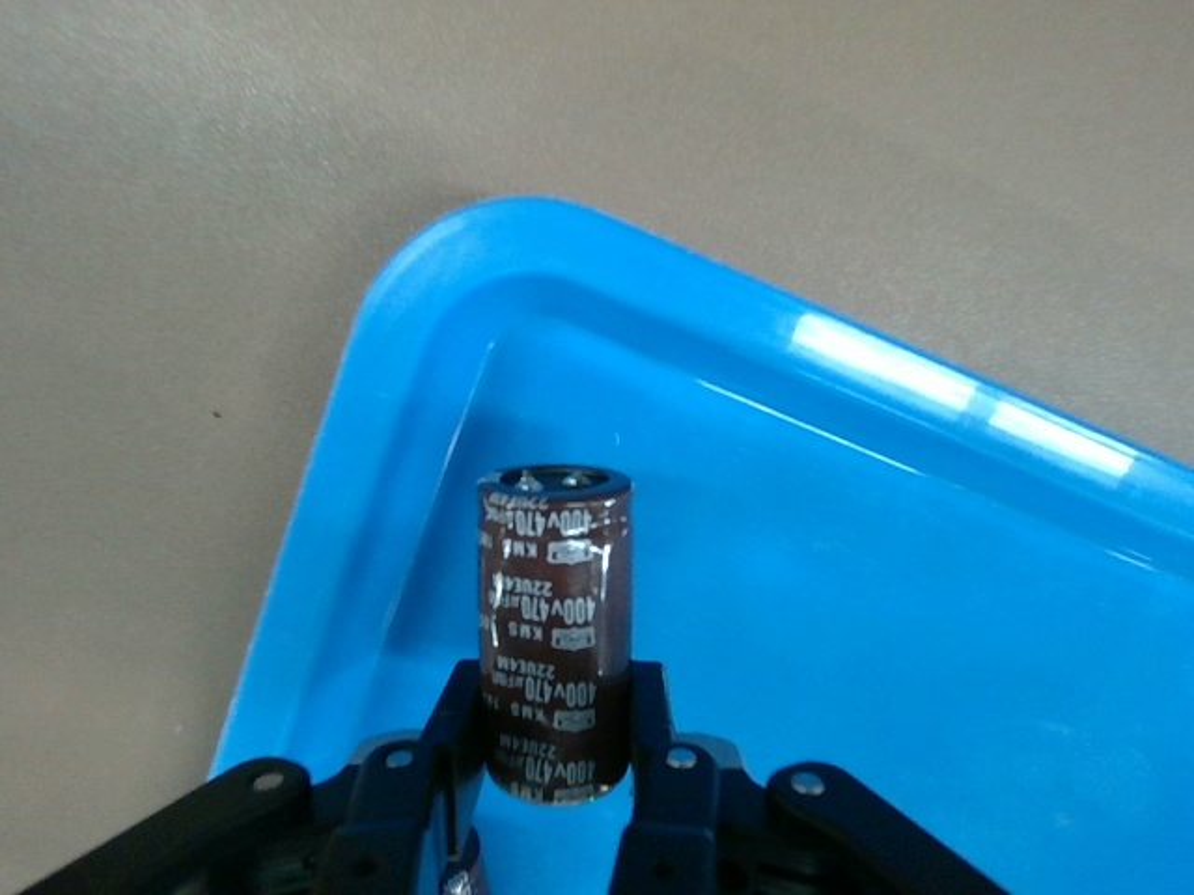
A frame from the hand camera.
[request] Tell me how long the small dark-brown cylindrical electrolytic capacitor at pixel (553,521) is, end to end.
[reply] 0.066 metres
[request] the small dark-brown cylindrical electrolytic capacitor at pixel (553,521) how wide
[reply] 0.029 metres
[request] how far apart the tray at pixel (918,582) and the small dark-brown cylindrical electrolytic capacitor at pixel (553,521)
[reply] 0.105 metres
